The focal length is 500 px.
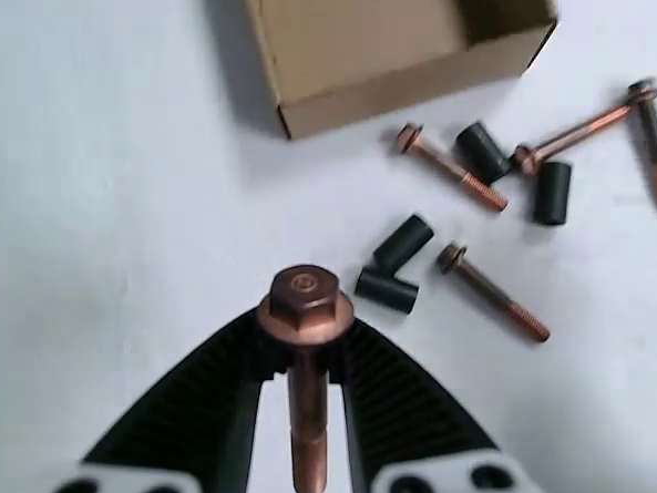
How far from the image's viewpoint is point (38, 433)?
0.284 metres

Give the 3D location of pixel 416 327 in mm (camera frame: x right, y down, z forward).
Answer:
(49, 45, 280)

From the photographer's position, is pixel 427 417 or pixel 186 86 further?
pixel 186 86

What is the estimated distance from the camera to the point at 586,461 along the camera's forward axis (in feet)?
0.886

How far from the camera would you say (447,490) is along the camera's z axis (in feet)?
0.242

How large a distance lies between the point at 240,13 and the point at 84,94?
10.4cm

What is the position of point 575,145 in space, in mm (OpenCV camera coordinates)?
(138, -56, 285)

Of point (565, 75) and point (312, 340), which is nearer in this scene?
point (312, 340)

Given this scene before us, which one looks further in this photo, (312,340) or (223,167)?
(223,167)

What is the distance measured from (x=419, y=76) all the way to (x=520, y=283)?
12.4 centimetres

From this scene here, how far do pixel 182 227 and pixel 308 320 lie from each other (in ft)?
0.641

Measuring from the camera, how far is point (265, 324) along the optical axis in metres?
0.117

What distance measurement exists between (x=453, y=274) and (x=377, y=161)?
0.077 meters

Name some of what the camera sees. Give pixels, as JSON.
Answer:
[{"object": "bolt", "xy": [306, 424]}]

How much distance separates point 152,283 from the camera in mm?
288

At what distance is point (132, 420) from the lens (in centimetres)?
8.7

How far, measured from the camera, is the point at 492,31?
288 millimetres

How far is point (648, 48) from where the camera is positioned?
287 mm
